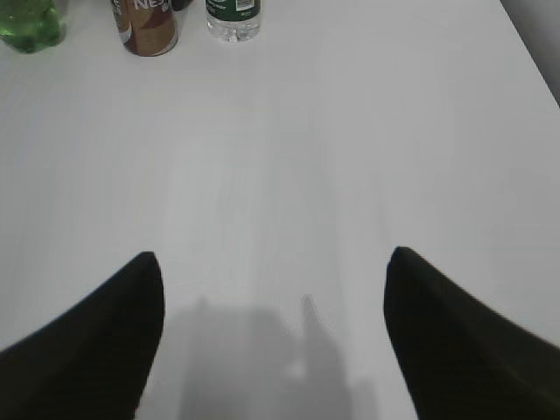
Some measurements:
what is distance of pixel (461,204) to the camera
28.2 cm

How far back from the lens is pixel (489,80)?
35.6 cm

nearer the camera? pixel (370,349) or pixel (11,94)
pixel (370,349)

Determine whether pixel (486,259) is located at a distance greater than 53 cm from the camera.
no

Say which is nearer to the lens: pixel (359,238) or pixel (161,15).
pixel (359,238)

